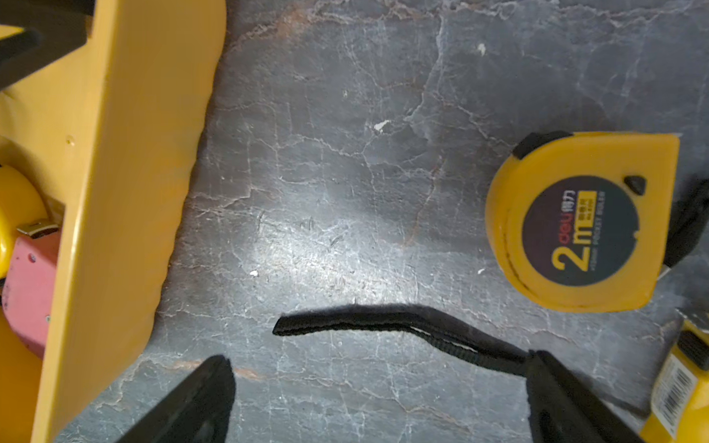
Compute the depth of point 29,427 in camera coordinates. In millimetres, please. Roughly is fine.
170
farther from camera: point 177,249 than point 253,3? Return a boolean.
True
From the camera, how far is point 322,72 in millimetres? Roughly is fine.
139
